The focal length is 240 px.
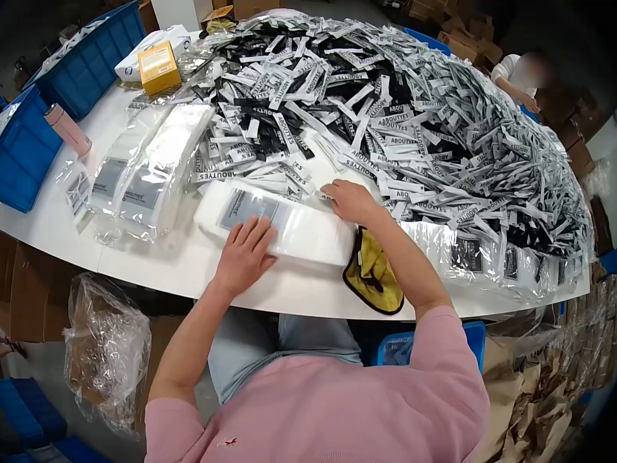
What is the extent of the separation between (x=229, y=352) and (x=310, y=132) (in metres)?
0.60

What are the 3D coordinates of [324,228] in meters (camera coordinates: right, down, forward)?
(0.030, -0.006, 0.459)

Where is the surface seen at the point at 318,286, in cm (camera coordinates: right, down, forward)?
(2.1, 10.9, 46.1)

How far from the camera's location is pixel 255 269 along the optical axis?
415mm

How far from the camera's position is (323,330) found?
51.3cm

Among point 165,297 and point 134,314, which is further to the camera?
point 165,297

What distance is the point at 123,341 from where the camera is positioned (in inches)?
19.62

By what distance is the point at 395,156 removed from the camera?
1.796 feet

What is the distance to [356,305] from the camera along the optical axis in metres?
0.46

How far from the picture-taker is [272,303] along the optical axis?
45.6 cm

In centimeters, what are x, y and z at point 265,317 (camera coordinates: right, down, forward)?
(-11.8, 24.0, 62.1)

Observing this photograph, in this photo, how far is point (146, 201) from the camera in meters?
0.39

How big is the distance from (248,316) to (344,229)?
36.0 centimetres

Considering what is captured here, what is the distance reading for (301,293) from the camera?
45.8 cm

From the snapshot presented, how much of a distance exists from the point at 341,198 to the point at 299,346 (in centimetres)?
34.3

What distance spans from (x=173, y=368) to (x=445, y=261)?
54.1cm

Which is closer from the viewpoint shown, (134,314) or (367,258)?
(367,258)

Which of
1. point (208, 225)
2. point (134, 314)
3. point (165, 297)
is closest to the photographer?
point (208, 225)

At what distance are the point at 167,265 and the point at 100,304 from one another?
0.51 m

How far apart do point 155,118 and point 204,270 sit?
1.388 feet

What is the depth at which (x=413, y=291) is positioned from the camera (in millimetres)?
360

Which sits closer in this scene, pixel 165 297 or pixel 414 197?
pixel 414 197

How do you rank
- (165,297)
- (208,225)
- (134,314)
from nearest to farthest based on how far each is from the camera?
(208,225)
(134,314)
(165,297)
